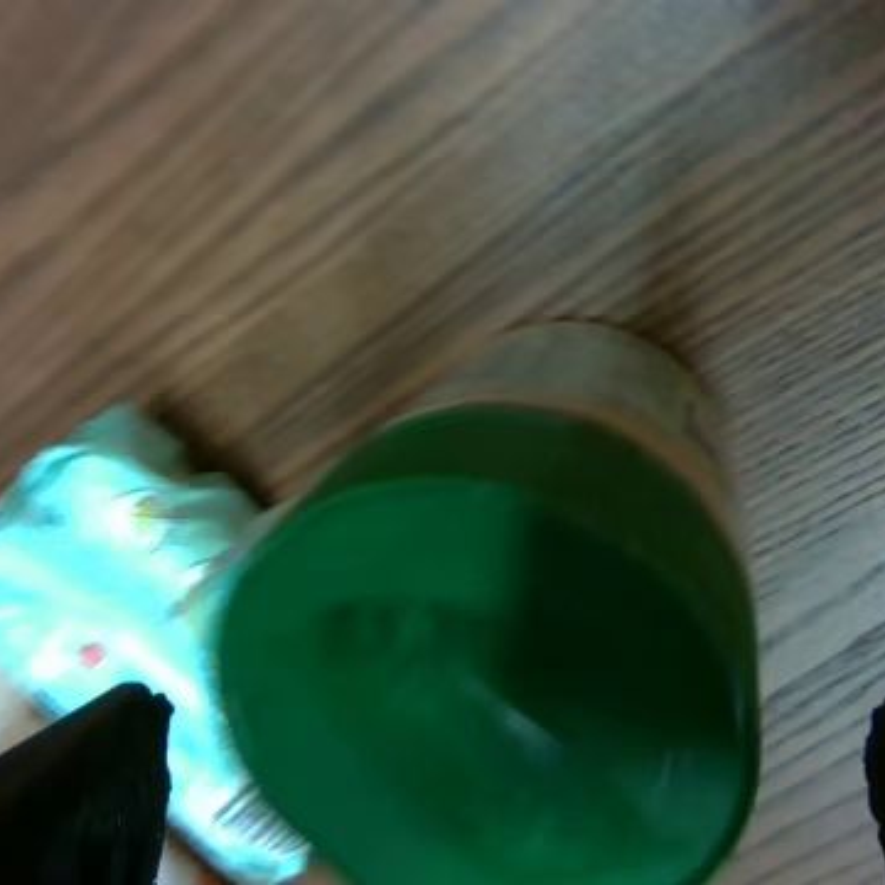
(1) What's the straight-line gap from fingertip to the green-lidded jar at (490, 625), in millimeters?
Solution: 17
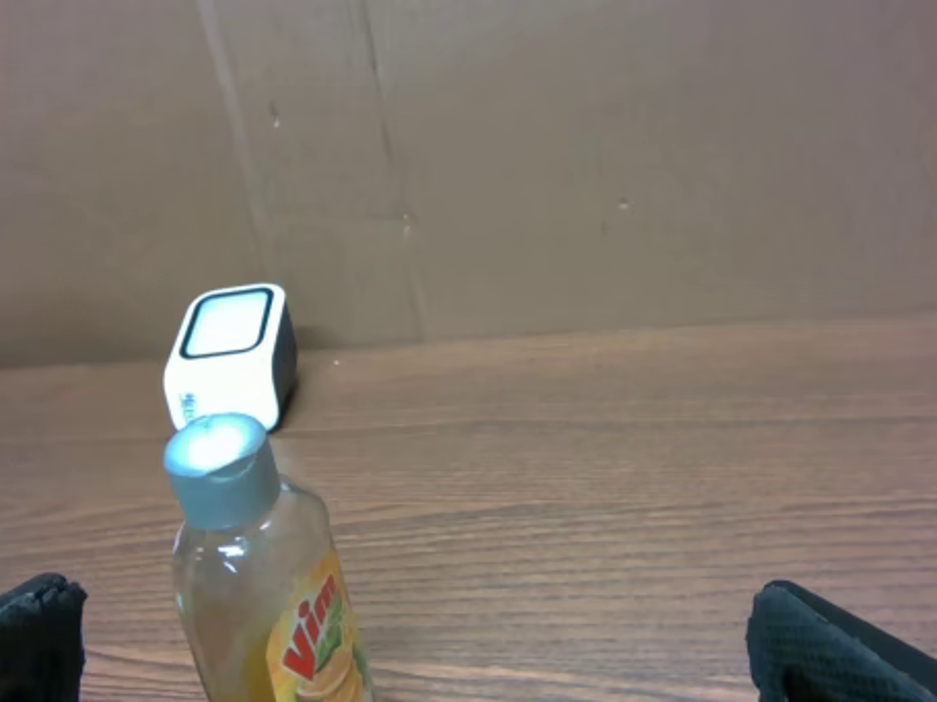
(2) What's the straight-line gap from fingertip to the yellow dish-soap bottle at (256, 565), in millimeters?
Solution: 132
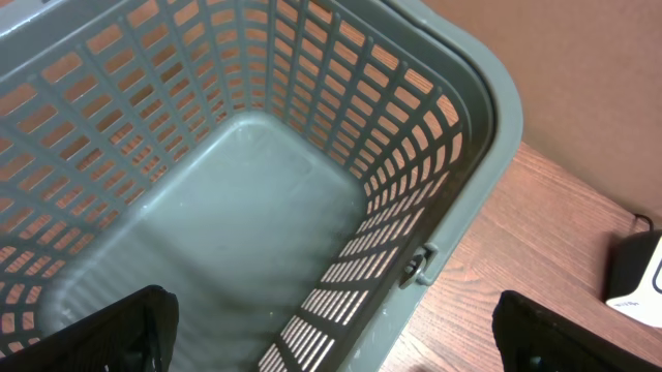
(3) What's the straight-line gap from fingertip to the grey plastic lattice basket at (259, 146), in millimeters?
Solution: 393
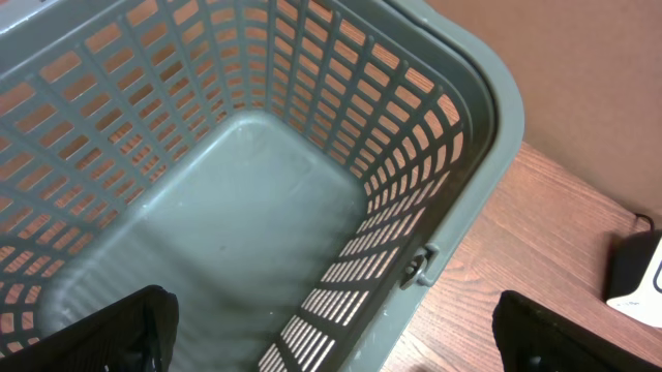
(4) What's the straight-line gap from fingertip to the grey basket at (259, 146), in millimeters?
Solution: 391
